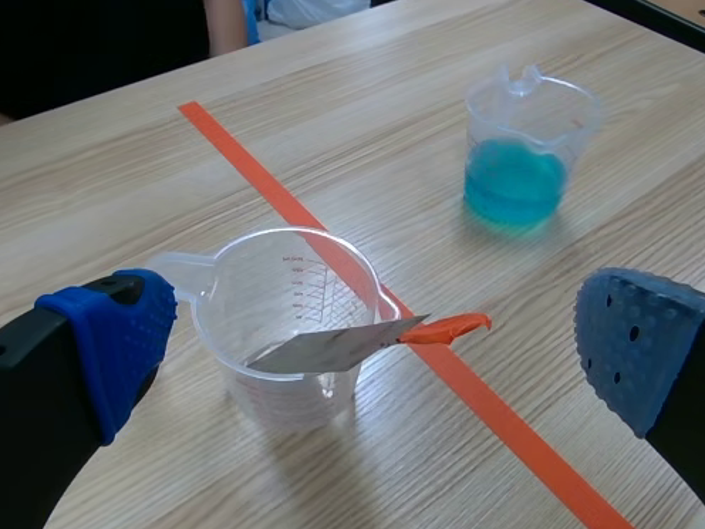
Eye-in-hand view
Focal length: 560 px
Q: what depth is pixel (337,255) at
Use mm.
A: I'd estimate 303 mm.
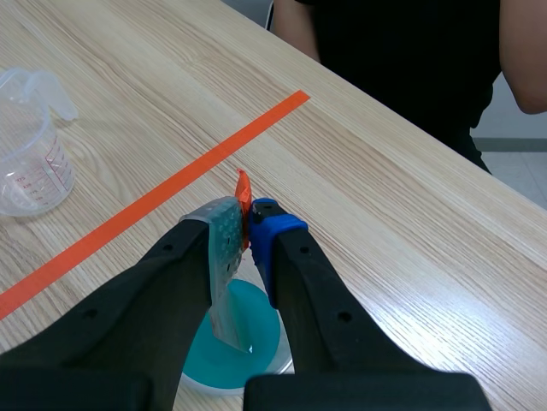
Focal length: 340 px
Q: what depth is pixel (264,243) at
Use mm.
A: I'd estimate 104 mm.
